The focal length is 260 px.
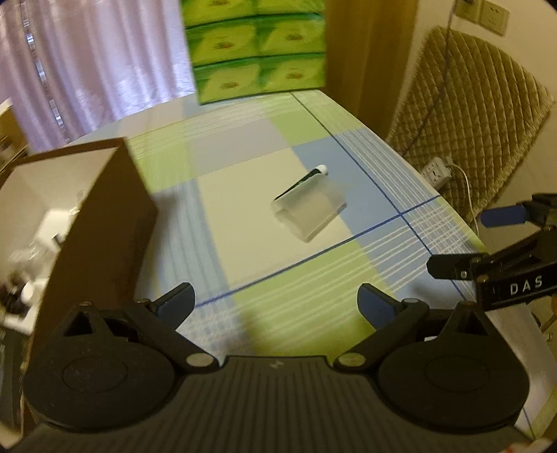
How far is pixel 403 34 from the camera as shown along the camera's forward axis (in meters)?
0.602

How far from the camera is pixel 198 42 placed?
374mm

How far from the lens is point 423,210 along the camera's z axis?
309mm

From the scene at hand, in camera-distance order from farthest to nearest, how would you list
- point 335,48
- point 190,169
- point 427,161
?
point 427,161
point 335,48
point 190,169

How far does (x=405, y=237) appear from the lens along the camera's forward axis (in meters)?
0.285

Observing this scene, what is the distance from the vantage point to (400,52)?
2.159 feet

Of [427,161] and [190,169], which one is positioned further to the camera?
[427,161]

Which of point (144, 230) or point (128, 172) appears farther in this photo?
point (144, 230)

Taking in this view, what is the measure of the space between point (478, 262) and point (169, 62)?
55.53 inches

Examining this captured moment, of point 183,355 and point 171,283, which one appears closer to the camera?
point 183,355

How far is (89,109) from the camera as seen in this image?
999mm

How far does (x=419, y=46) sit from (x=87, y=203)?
0.949 m

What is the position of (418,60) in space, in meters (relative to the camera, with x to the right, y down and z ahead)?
(0.435, -0.498, 0.596)

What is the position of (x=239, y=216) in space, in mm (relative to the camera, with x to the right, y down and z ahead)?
(-45, -7, 306)

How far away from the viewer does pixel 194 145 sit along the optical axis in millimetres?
392

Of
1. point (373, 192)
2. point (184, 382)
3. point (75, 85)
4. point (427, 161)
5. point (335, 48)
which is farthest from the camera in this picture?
point (75, 85)

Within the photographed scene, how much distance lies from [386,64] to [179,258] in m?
0.835

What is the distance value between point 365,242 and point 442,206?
0.475 feet

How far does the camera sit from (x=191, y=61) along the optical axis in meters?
0.401

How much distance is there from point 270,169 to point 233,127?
128mm

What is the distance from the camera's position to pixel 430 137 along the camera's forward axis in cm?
68.9

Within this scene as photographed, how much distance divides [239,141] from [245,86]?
6.25 inches

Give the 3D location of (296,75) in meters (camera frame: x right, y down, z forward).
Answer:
(0.039, -0.298, 0.465)
